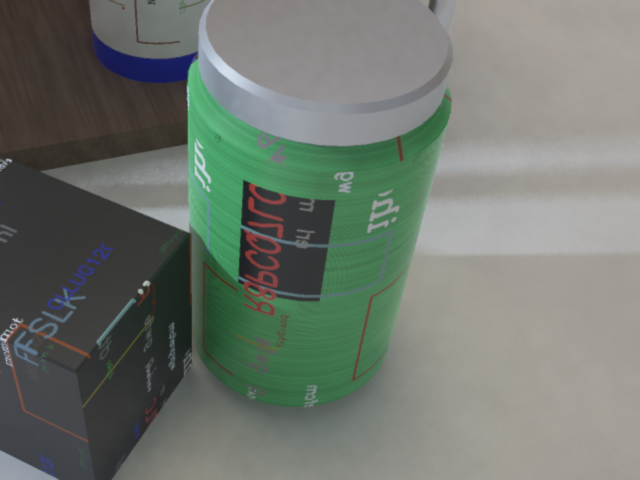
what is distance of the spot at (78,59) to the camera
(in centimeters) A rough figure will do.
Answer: 45cm
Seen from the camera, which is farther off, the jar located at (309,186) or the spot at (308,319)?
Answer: the spot at (308,319)
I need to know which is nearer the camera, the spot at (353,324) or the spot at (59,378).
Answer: the spot at (59,378)
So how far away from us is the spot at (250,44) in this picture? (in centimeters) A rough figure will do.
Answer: 25cm
